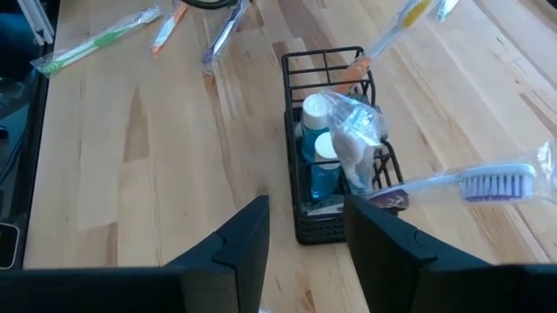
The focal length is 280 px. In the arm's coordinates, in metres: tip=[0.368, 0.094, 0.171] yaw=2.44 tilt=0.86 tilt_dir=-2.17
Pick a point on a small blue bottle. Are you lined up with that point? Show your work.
Small blue bottle: pixel (325, 172)
Where the gripper would land if lowered vertically: (317, 264)
Error right in the picture ≈ 0.011 m
Error up in the picture ≈ 0.063 m
Picture right, in the arm's axes = (cos(yaw), sin(yaw)) = (cos(2.44), sin(2.44)) = (-0.764, 0.645)
Picture up, in the arm's axes = (-sin(yaw), cos(yaw)) = (-0.645, -0.764)
Move = error right * picture right + error up * picture up = 0.011 * (-0.764, 0.645) + 0.063 * (-0.645, -0.764) = (-0.049, -0.041) m
Target = tip + move = (0.368, 0.094) + (-0.049, -0.041) = (0.319, 0.053) m
Distance to move = sqrt((-0.049)^2 + (-0.041)^2) = 0.064 m
Lined up (within 0.02 m)? 0.064 >= 0.02, so no
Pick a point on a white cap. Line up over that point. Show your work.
White cap: pixel (314, 118)
Where the gripper would land if lowered vertically: (317, 264)
Error right in the picture ≈ 0.004 m
Error up in the picture ≈ 0.095 m
Picture right, in the arm's axes = (cos(yaw), sin(yaw)) = (cos(2.44), sin(2.44)) = (-0.764, 0.645)
Picture up, in the arm's axes = (-sin(yaw), cos(yaw)) = (-0.645, -0.764)
Move = error right * picture right + error up * picture up = 0.004 * (-0.764, 0.645) + 0.095 * (-0.645, -0.764) = (-0.064, -0.070) m
Target = tip + move = (0.368, 0.094) + (-0.064, -0.070) = (0.304, 0.024) m
Distance to move = sqrt((-0.064)^2 + (-0.070)^2) = 0.095 m
Lined up before moving (within 0.02 m)? 0.095 >= 0.02, so no
